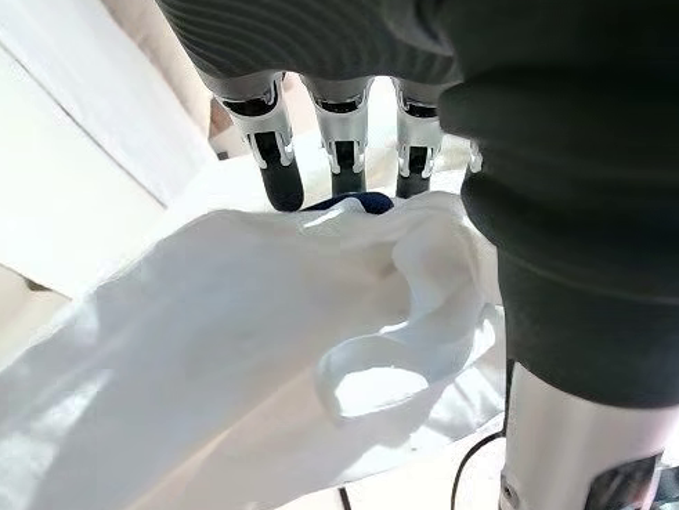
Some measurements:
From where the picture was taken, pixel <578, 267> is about 2 in away.
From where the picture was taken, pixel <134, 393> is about 6 in away.
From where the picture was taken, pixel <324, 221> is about 6 in away.
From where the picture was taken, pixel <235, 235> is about 6 in away.
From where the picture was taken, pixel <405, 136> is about 6 in away.
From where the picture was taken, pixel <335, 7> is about 3 in away.
